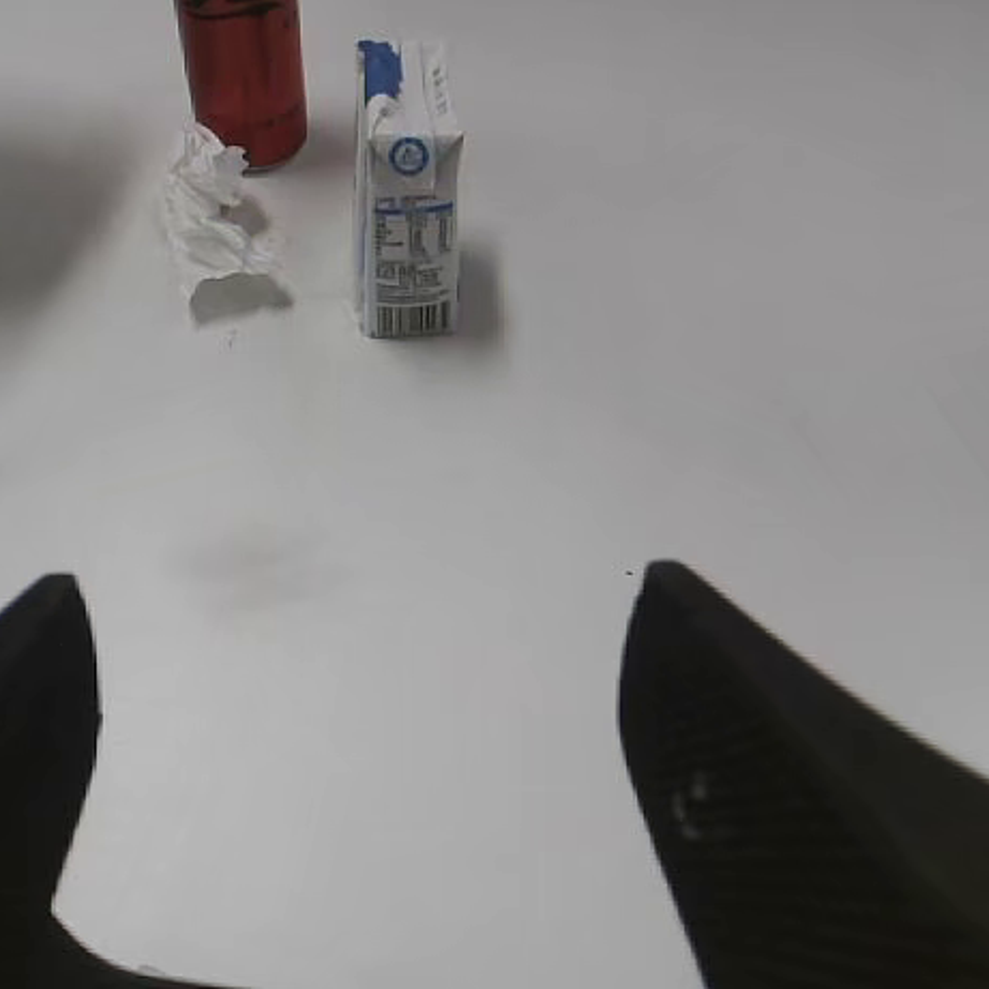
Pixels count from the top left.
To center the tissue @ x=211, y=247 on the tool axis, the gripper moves 6.1 cm to the left and 4.3 cm down.
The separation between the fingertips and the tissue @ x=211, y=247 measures 36.4 cm.
